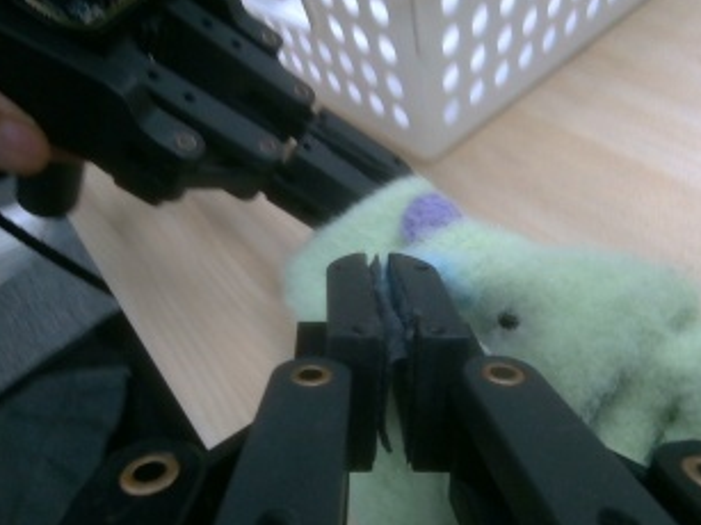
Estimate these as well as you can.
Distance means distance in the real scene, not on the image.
> I want to know how far the spot at (286,46) is from the spot at (690,418).
They're about 8.7 inches apart.
> What's the additional depth of the spot at (583,391) compared with the spot at (464,466)?
By about 0.9 inches.
> What's the length of the vector from the spot at (46,498) to the spot at (482,71)?
About 10.9 inches, straight-line.
